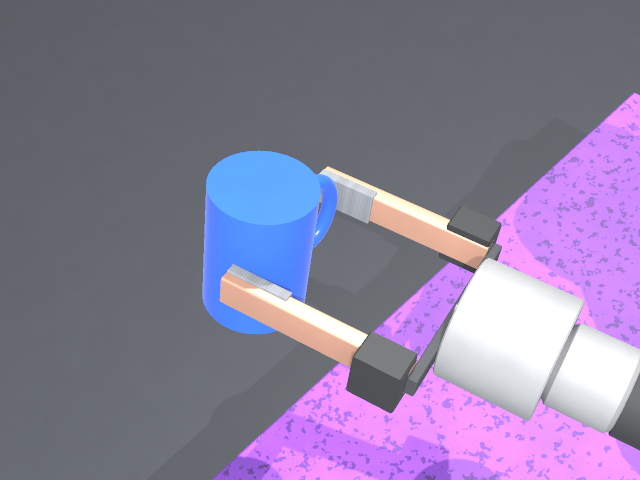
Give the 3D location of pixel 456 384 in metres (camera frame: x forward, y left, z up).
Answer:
(0.512, -0.076, -0.081)

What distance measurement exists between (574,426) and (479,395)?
0.169 meters

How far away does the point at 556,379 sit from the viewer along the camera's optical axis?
19.12 inches

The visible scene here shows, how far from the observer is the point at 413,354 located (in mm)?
482

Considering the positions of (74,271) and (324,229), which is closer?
(324,229)

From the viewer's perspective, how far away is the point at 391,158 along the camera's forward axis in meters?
1.708

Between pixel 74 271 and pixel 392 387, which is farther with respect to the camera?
pixel 74 271

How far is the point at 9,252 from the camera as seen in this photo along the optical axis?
1.690 metres

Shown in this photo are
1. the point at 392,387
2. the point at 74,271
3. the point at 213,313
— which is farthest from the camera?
the point at 74,271

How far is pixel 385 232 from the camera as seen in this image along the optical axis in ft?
5.272

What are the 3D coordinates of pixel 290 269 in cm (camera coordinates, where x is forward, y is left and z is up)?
(52.9, 1.7, -1.7)

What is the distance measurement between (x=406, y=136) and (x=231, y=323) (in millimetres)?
1226

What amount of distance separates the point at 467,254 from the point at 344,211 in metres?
0.085

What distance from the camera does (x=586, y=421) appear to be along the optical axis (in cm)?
49.1

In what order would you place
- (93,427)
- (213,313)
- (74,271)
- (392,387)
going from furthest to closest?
1. (74,271)
2. (93,427)
3. (213,313)
4. (392,387)

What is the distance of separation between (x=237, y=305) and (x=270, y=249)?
0.038m

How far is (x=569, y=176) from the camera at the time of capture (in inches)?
30.55

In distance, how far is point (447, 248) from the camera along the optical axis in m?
0.572

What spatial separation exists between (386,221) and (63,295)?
3.768 ft

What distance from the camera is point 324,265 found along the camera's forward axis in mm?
1581

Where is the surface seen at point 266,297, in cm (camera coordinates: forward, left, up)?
(50.6, 3.0, -3.2)

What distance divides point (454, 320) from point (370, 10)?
1572mm
